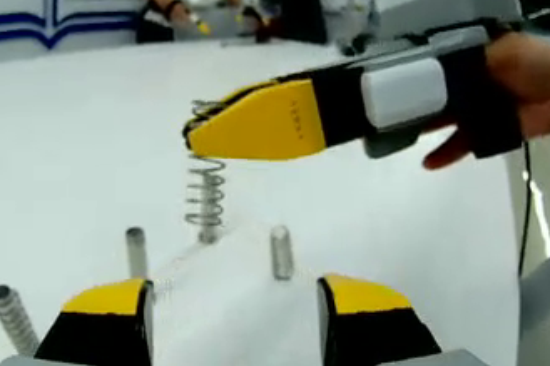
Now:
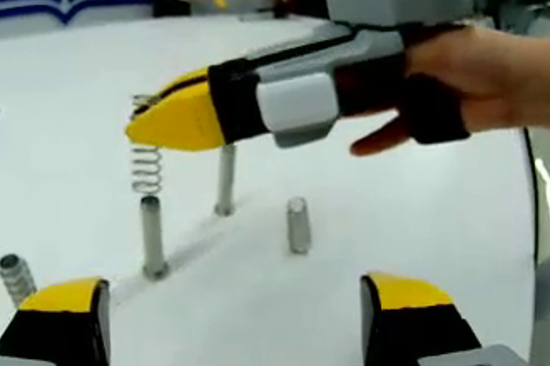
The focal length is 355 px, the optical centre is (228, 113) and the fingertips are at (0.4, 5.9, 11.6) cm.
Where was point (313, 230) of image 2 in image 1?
[295, 256]
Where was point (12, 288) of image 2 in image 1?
[5, 317]
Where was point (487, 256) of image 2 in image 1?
[469, 274]
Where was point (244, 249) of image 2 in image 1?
[229, 276]
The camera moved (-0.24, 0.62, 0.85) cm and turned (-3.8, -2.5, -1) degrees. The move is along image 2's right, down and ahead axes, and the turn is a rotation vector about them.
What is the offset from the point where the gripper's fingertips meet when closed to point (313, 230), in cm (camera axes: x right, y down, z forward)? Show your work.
Same point in image 1: (295, 256)
Lens distortion: too large to triangulate
Depth by eye ≈ 25.8 cm
Right of the camera ≈ 6.5 cm
Down from the camera ≈ 9.0 cm
Offset = (right, down, depth) - fingertips = (6.5, 9.0, 25.8) - (0.4, 5.9, 11.6) = (6.1, 3.1, 14.2) cm
Between the fingers? no
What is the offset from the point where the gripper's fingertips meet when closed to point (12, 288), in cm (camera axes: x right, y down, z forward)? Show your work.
Same point in image 1: (5, 317)
Lens distortion: too large to triangulate
Depth by eye ≈ 12.8 cm
Right of the camera ≈ -10.0 cm
Down from the camera ≈ 8.1 cm
Offset = (right, down, depth) - fingertips = (-10.0, 8.1, 12.8) - (0.4, 5.9, 11.6) = (-10.4, 2.2, 1.2) cm
Between the fingers? no
